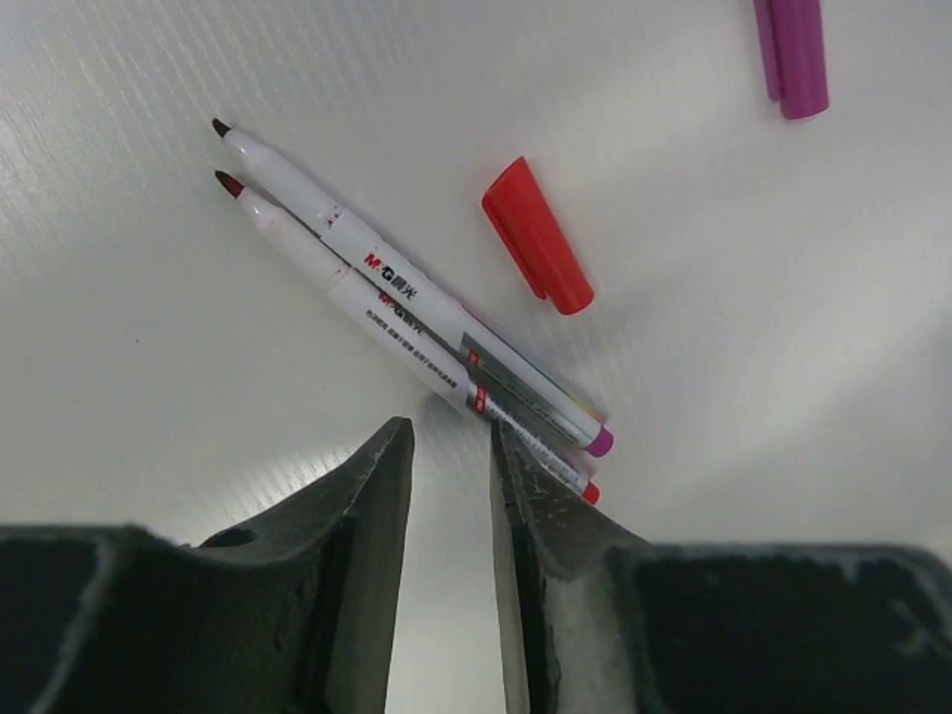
If the image were flipped only top to bottom, which side of the magenta cap at [789, 23] would the pen at [372, 308] be on, left or right?
=> Left.
Where should a robot be, right or left of the magenta cap at [789, 23], to pull it away from the side edge of the picture it's nearest?
=> Left.
